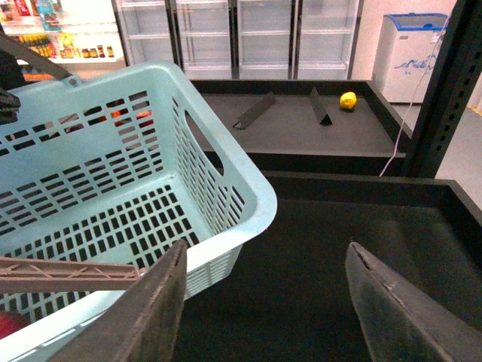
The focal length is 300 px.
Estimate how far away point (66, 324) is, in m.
0.19
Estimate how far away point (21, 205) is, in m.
0.42
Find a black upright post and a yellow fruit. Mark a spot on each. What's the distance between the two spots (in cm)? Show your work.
Black upright post: pixel (448, 84), depth ≈ 60.3 cm
Yellow fruit: pixel (346, 100), depth ≈ 111.0 cm
Gap across the image ≈ 11.1 cm
Depth gap = 111.0 - 60.3 = 50.7 cm
Straight-line distance = √(gap across the image² + depth gap²) = √(11.1² + 50.7²) = 51.9 cm
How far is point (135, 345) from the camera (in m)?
0.06
